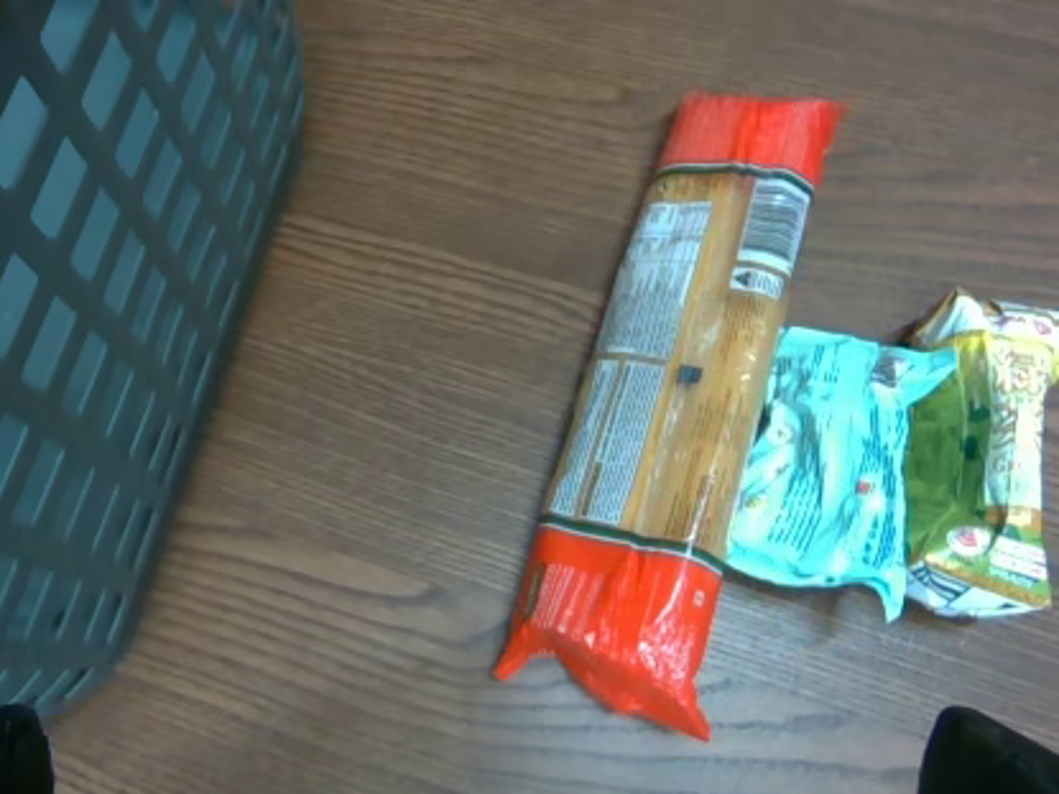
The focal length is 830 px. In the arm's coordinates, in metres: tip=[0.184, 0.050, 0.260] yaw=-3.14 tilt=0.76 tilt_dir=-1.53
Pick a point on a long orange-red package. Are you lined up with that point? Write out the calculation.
Long orange-red package: at (623, 575)
Going straight down, the gripper lands at: (490, 733)
Error right in the image: about 0.053 m
Error up in the image: about 0.060 m
Image right, in the arm's axes = (cos(yaw), sin(yaw)) = (cos(-3.14), sin(-3.14)) = (-1.000, -0.002)
Image up, in the arm's axes = (-sin(yaw), cos(yaw)) = (0.002, -1.000)
Move = error right * image right + error up * image up = 0.053 * (-1.000, -0.002) + 0.060 * (0.002, -1.000) = (-0.053, -0.060) m
Target = tip + move = (0.184, 0.050) + (-0.053, -0.060) = (0.131, -0.010) m
Length of the move = sqrt((-0.053)^2 + (-0.060)^2) = 0.080 m
Lined up (within 0.02 m)? 0.080 >= 0.02, so no
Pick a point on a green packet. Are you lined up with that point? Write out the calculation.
Green packet: at (981, 575)
Going straight down, the gripper lands at: (490, 733)
Error right in the image: about 0.188 m
Error up in the image: about 0.058 m
Image right, in the arm's axes = (cos(yaw), sin(yaw)) = (cos(-3.14), sin(-3.14)) = (-1.000, -0.002)
Image up, in the arm's axes = (-sin(yaw), cos(yaw)) = (0.002, -1.000)
Move = error right * image right + error up * image up = 0.188 * (-1.000, -0.002) + 0.058 * (0.002, -1.000) = (-0.188, -0.058) m
Target = tip + move = (0.184, 0.050) + (-0.188, -0.058) = (-0.004, -0.008) m
Length of the move = sqrt((-0.188)^2 + (-0.058)^2) = 0.197 m
Lined up (within 0.02 m)? 0.197 >= 0.02, so no
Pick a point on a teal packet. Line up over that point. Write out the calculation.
Teal packet: at (815, 532)
Going straight down, the gripper lands at: (490, 733)
Error right in the image: about 0.133 m
Error up in the image: about 0.079 m
Image right, in the arm's axes = (cos(yaw), sin(yaw)) = (cos(-3.14), sin(-3.14)) = (-1.000, -0.002)
Image up, in the arm's axes = (-sin(yaw), cos(yaw)) = (0.002, -1.000)
Move = error right * image right + error up * image up = 0.133 * (-1.000, -0.002) + 0.079 * (0.002, -1.000) = (-0.133, -0.079) m
Target = tip + move = (0.184, 0.050) + (-0.133, -0.079) = (0.051, -0.029) m
Length of the move = sqrt((-0.133)^2 + (-0.079)^2) = 0.155 m
Lined up before the move (within 0.02 m)? 0.155 >= 0.02, so no
